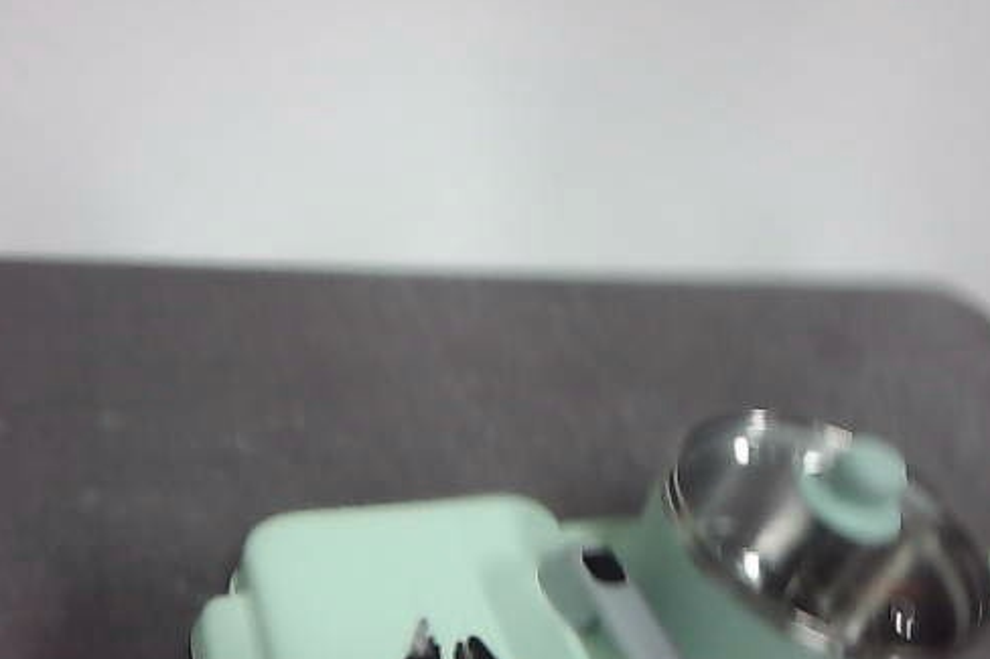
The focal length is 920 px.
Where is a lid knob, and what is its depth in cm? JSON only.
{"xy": [855, 497], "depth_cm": 41.3}
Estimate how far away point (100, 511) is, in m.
0.52
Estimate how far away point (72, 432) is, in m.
0.56
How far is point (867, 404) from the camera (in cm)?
81.8
